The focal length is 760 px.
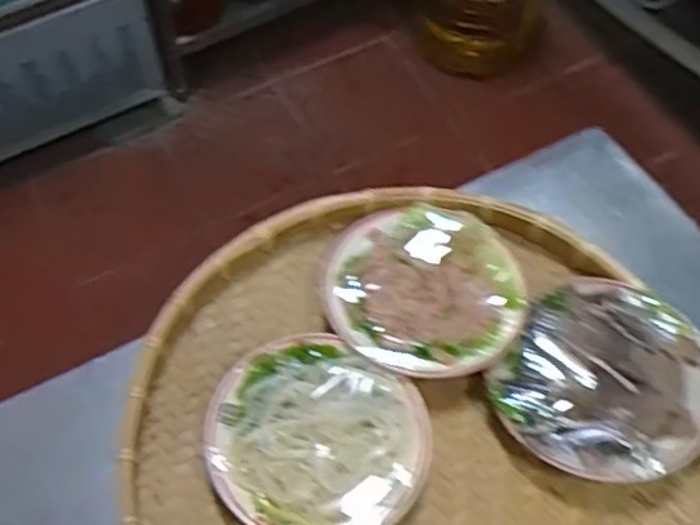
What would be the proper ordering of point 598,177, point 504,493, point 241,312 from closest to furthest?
point 504,493 < point 241,312 < point 598,177

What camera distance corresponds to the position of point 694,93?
4.914 ft

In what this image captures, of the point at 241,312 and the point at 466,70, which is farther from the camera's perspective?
the point at 466,70

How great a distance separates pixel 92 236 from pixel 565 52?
0.962 meters

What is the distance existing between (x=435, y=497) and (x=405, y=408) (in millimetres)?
65

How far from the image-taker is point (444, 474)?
1.766ft

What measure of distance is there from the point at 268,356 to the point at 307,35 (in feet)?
3.344

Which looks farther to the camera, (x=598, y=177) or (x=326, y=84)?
(x=326, y=84)

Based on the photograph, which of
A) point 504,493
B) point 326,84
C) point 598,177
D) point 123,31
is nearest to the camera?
point 504,493

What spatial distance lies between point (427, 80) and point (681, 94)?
475 mm

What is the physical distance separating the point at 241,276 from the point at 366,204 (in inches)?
4.52

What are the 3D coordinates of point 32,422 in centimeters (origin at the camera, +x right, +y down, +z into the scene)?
(-23.1, 11.6, 53.2)

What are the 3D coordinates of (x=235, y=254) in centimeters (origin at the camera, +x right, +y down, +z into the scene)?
(-8.9, -0.6, 58.0)

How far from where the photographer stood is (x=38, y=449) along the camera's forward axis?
53.8 cm

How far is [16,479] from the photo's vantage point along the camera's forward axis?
53.1 centimetres

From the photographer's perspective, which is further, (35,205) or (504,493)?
(35,205)

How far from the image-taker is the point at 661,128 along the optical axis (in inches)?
59.99

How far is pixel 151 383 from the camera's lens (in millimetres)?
540

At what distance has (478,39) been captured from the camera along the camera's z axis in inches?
59.16

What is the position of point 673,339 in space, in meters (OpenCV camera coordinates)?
(0.224, 0.054, 0.550)

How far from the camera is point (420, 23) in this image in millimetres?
1472

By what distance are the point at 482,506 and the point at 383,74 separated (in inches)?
43.13

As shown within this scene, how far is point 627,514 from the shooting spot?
52.6cm
